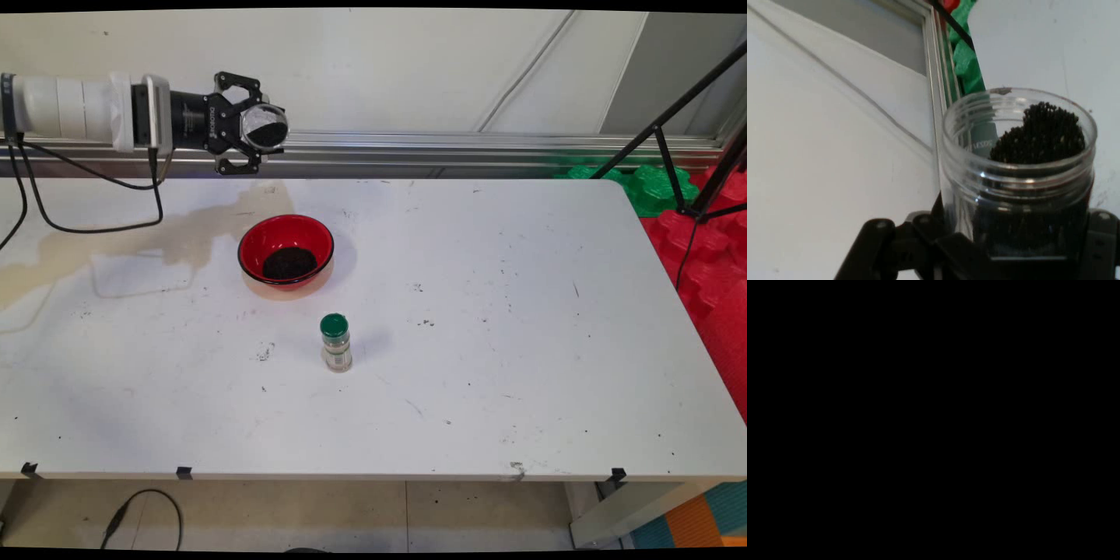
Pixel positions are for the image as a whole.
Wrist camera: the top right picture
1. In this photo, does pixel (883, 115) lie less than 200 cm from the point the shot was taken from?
Yes.
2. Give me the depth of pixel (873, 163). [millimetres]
It's roughly 665 mm from the lens.
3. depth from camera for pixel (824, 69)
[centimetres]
About 73.9 cm from the camera.
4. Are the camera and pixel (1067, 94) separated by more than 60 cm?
No.
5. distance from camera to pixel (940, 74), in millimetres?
Estimated at 860 mm.
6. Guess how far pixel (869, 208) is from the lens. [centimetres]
60.0 cm.
